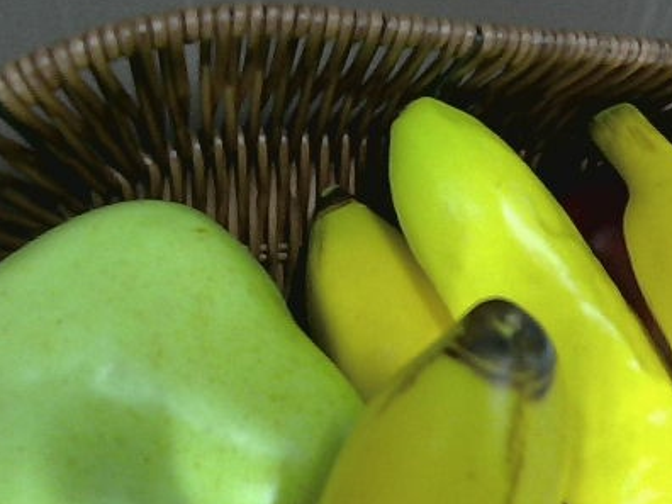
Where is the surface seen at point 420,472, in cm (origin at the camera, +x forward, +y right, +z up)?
(11.6, 1.2, -3.2)

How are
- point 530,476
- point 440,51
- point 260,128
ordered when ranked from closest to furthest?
point 530,476
point 440,51
point 260,128

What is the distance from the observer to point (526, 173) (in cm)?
16.9

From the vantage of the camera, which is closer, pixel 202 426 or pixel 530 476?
pixel 530 476

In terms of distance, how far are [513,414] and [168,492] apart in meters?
0.069

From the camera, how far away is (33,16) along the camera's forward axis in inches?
7.14

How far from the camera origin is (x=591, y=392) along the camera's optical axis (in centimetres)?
15.7

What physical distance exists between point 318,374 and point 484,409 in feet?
0.167

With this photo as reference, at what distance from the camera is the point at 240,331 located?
15.5cm

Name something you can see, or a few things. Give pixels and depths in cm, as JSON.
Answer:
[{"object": "green pear", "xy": [119, 380], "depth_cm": 14.5}]

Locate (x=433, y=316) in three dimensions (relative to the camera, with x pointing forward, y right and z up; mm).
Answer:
(171, 21, -14)

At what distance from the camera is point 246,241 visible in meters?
0.212

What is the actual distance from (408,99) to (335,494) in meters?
0.103

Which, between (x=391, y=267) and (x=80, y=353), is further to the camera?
(x=391, y=267)

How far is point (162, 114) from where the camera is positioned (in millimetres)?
179

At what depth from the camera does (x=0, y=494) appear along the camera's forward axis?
14.9 cm

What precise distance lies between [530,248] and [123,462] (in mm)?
89

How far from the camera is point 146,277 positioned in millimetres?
151
